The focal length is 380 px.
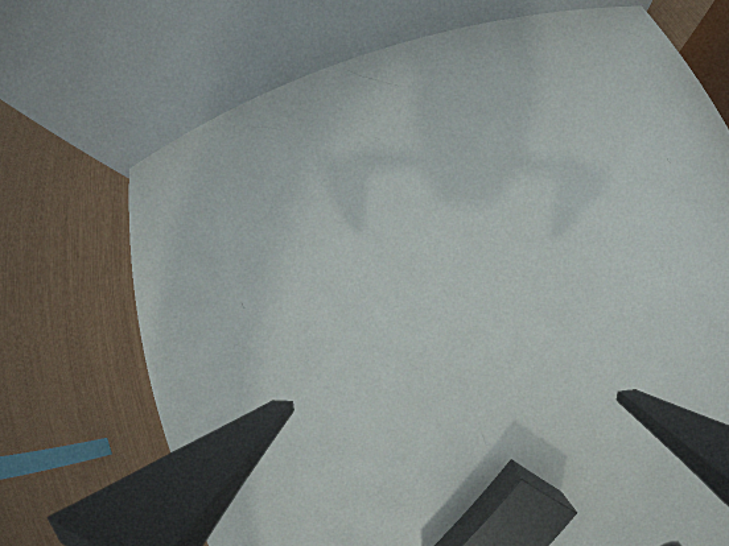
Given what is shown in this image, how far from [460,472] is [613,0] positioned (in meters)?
0.416

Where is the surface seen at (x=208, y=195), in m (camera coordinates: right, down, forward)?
(-0.126, -0.060, 0.282)

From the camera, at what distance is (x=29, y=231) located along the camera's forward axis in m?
1.785

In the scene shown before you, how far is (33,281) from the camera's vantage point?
168.6cm

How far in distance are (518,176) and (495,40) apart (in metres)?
0.129

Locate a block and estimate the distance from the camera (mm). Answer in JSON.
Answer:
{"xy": [499, 528], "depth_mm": 161}

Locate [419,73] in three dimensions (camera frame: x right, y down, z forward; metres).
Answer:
(0.037, -0.154, 0.262)

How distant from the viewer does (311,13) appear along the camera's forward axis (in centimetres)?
22.3

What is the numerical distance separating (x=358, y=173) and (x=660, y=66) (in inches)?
10.97

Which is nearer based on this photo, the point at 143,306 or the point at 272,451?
the point at 272,451

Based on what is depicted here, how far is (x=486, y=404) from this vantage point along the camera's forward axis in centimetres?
20.9

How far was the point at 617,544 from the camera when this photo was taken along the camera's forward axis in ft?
0.551

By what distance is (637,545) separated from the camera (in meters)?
0.163

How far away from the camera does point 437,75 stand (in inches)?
10.16

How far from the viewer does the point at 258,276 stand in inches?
10.15

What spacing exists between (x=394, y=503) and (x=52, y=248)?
92.82 inches
